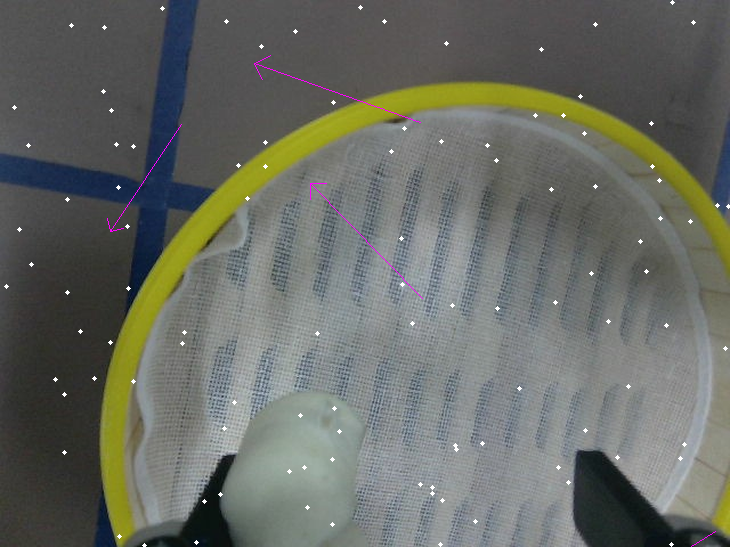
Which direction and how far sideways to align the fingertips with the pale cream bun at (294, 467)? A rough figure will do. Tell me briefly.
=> 1 inch to the left or so.
